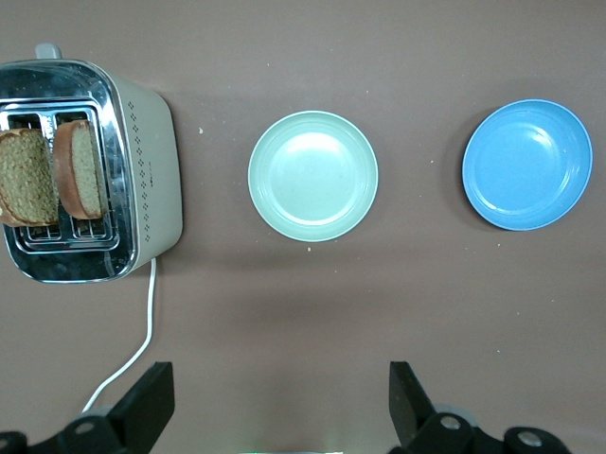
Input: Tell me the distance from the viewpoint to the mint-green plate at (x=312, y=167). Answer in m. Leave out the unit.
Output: 0.575
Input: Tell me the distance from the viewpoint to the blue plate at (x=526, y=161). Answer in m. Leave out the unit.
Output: 0.568
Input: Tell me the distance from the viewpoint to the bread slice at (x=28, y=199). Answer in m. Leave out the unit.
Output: 0.397
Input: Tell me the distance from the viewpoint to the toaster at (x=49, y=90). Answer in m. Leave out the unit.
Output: 0.386
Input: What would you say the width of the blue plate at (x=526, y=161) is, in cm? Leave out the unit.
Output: 19.7
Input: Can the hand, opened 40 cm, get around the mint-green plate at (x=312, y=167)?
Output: yep
